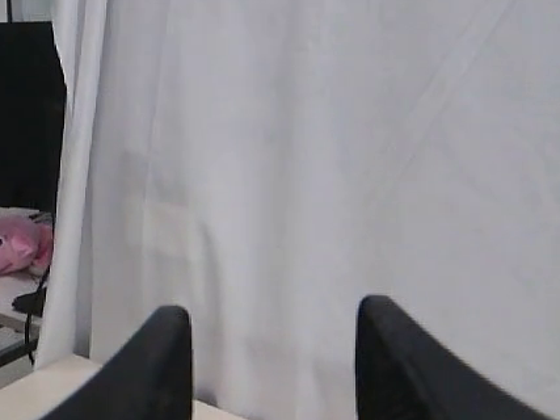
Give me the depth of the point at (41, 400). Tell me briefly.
Around 36.5 inches.

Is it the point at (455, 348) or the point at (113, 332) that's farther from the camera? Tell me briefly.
The point at (113, 332) is the more distant one.

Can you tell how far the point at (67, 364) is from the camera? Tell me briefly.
Somewhere near 40.3 inches.

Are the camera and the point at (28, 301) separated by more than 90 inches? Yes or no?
No.

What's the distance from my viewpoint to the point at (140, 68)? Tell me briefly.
Maybe 34.7 inches.

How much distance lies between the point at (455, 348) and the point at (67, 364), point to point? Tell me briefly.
23.7 inches or so.

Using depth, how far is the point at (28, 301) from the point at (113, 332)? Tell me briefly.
About 11.2 inches, straight-line.

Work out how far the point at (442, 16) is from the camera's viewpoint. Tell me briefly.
About 27.7 inches from the camera.

